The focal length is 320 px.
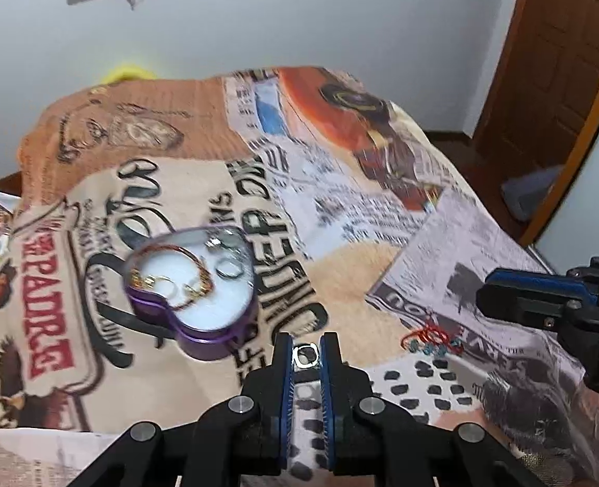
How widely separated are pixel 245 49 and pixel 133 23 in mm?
494

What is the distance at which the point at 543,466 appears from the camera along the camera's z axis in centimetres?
10.2

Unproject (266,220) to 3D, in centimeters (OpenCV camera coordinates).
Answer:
(-3.1, -2.1, 29.7)

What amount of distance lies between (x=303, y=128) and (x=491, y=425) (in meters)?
0.574

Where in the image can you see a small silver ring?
[307,355]

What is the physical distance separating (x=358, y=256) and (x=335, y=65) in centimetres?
142.4

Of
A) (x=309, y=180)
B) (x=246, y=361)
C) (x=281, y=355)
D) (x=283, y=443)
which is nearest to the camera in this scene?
(x=283, y=443)

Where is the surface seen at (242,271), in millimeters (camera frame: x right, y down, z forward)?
(-42, 20, 232)

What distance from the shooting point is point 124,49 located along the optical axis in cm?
94.9

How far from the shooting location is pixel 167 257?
232mm

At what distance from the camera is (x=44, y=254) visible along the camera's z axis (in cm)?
22.3

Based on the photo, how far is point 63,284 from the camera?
21.1 cm

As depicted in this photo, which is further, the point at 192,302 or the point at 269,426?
the point at 192,302

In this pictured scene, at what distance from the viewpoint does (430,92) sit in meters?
1.680

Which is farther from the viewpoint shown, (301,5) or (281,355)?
(301,5)

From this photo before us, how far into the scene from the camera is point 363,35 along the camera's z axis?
1.293 meters

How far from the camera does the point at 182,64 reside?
1107 millimetres

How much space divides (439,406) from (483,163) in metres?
2.127

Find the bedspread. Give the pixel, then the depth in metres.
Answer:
(360, 281), 0.236 metres
